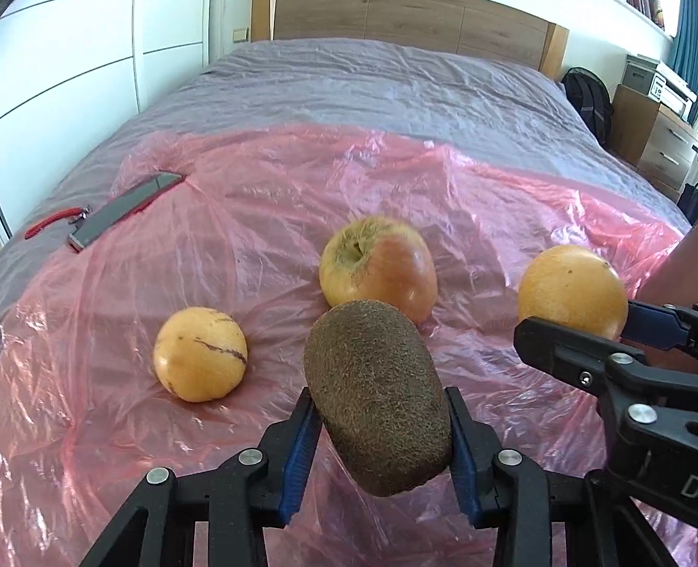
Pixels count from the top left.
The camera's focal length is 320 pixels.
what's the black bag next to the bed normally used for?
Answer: it's normally used for carrying your things around on your back.
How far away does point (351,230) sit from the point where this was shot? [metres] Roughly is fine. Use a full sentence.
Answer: Point (351,230) has a depth from the camera of 0.19 meters.
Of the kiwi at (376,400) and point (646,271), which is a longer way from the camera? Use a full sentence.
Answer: Out of the kiwi at (376,400) and point (646,271), the one further from the camera is point (646,271).
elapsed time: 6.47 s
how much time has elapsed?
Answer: 6.47 seconds have elapsed.
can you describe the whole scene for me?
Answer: it's a bedroom with a grey-covered bed that has a sheet of thin pink plastic spread over it. an apple, a small yellow fruit and a phone with a red strap are on the plastic, while one gripper holds a kiwi and another at the right holds a yellow fruit. behind them are a wooden headboard, white cupboards and a black backpack.
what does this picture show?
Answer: a gripper is holding a brown fuzzy kiwi above a bed covered with a pink plastic sheet, with other fruit around it.
